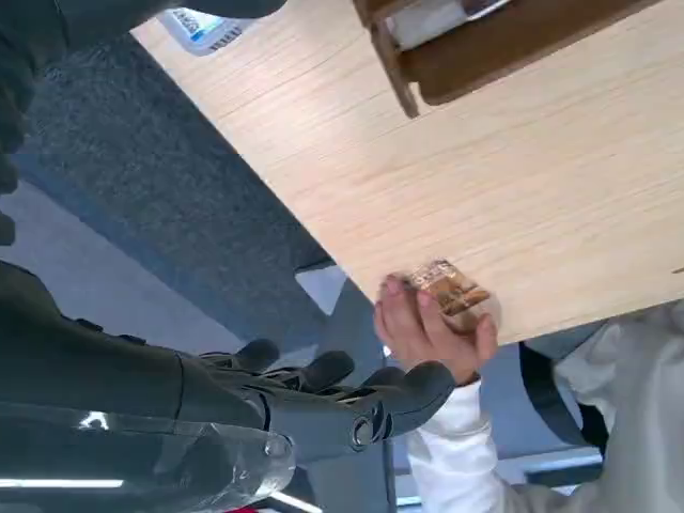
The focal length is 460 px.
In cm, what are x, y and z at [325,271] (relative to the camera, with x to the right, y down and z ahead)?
(-5.8, 5.3, 158.7)

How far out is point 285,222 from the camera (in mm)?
1500

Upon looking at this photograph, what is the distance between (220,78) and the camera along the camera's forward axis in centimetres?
30.0

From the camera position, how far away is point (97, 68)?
1092 mm

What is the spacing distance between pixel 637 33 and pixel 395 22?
0.191 metres

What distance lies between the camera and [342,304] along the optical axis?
151.2 cm

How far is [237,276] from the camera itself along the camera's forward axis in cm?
170.8

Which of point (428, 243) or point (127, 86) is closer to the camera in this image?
point (428, 243)

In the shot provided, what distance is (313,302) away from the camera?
6.038 feet

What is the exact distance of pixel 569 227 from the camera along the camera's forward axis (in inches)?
15.90

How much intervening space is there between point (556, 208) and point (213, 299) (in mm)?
1601

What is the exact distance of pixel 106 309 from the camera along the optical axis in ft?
6.115

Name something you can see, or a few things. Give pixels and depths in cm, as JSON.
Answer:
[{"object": "card", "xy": [451, 290], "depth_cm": 47.0}]

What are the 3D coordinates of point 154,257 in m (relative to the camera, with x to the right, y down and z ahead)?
(-0.667, 0.002, 1.620)

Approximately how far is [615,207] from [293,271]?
1.366m

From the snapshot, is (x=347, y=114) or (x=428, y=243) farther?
(x=428, y=243)

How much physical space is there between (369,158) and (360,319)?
1.139 meters

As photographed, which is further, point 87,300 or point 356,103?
point 87,300
